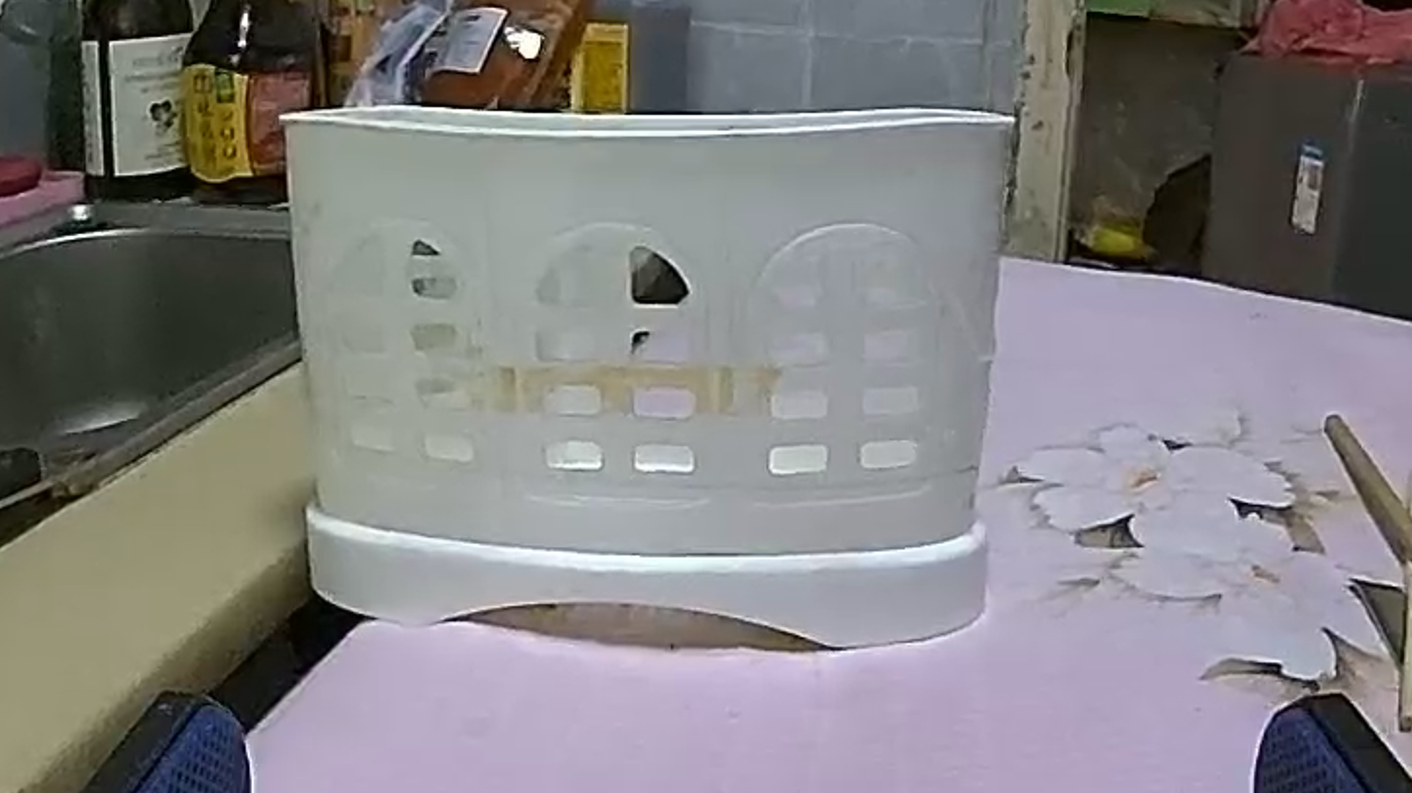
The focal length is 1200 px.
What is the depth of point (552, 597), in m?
0.29
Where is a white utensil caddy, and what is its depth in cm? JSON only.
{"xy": [652, 361], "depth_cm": 27.6}
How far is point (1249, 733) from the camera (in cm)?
25.1
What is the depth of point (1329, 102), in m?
1.20
